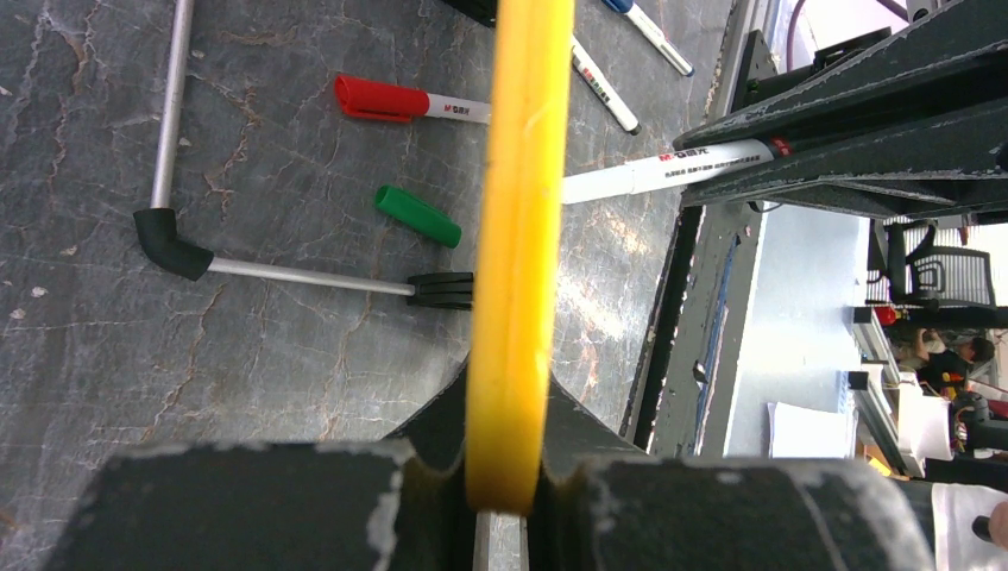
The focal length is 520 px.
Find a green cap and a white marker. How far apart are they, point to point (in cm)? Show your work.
Green cap: at (397, 202), depth: about 21.8 cm
White marker: at (583, 62), depth: about 32.7 cm
Offset across the image: about 14.2 cm
Depth offset = 32.7 - 21.8 = 10.9 cm
Straight-line distance = sqrt(offset across the image^2 + depth offset^2) = sqrt(14.2^2 + 10.9^2) = 17.9 cm
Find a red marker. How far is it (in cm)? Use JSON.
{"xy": [372, 100], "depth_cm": 21.0}
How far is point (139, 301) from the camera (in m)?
0.16
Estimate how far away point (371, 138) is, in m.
0.22
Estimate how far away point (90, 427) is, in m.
0.15
